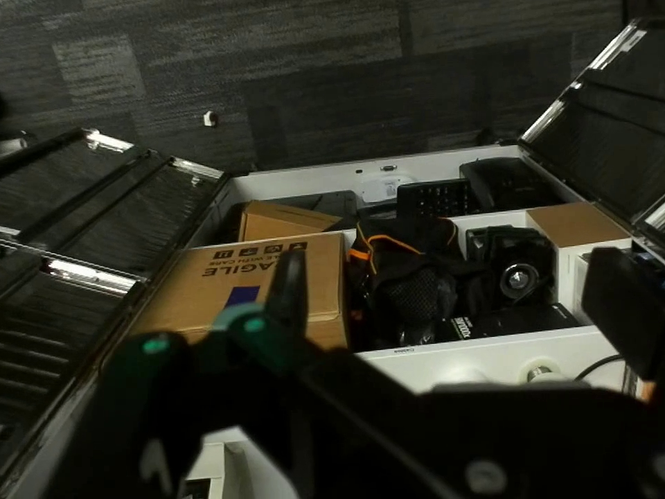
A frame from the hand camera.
<question>Tell me which of pixel (530, 398) and pixel (456, 467) sits nearer to the lens.</question>
<answer>pixel (456, 467)</answer>
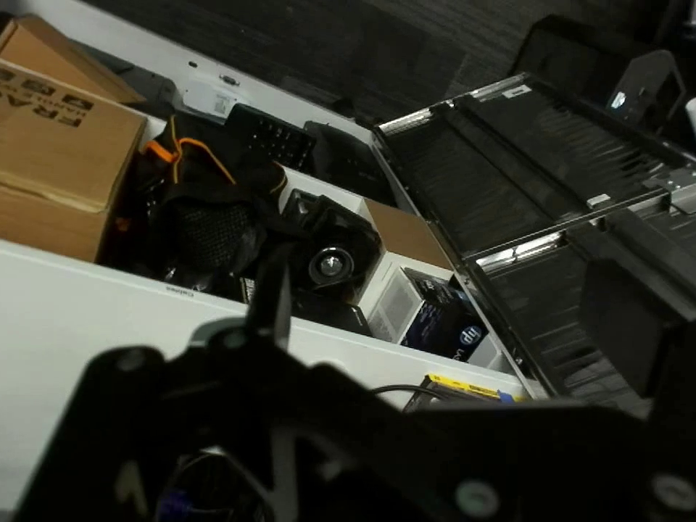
<question>Tell me which of pixel (631, 354) and pixel (560, 241) sits nearer to the lens.</question>
<answer>pixel (631, 354)</answer>
